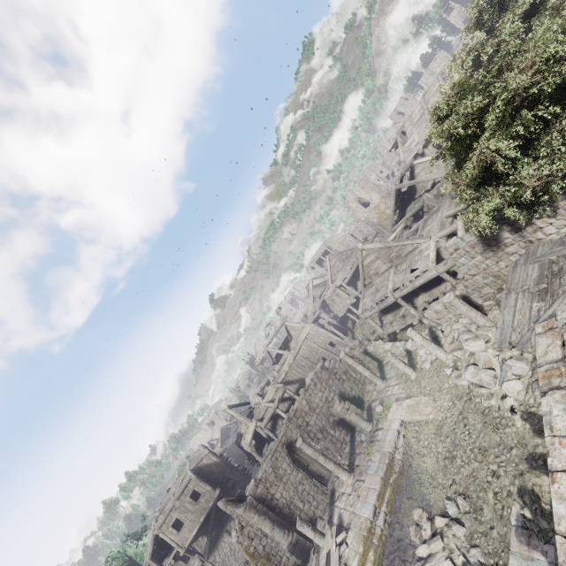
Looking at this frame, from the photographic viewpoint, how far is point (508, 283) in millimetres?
10477

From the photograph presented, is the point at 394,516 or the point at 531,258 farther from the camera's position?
the point at 394,516

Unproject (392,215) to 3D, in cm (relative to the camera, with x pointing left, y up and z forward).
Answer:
(-1154, 715, 2991)

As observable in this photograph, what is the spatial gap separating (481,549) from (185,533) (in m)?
25.1

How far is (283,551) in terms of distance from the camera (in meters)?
16.8

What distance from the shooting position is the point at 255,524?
16922 millimetres

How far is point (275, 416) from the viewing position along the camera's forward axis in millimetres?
32094

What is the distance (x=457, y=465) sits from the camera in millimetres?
11922

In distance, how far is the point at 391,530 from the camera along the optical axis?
43.5ft

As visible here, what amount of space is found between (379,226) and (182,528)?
49971mm

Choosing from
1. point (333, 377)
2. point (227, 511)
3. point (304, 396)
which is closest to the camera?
point (227, 511)

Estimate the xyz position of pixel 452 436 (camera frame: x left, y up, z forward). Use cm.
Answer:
(-774, -701, 1294)

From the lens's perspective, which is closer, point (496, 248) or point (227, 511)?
point (496, 248)

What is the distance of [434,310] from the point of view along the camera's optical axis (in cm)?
1734

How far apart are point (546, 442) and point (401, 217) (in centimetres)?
3180

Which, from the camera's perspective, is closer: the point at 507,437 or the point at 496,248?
the point at 507,437

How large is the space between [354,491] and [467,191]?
1720 cm

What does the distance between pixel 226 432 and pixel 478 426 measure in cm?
7912

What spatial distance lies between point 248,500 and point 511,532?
13.9m

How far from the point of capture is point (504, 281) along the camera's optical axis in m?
14.0

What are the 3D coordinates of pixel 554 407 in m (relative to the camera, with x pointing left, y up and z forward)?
(-3.38, -1.55, 3.52)

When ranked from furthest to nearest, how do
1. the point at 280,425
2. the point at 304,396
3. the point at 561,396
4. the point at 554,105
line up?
the point at 280,425 → the point at 304,396 → the point at 554,105 → the point at 561,396

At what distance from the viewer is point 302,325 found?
38875 millimetres
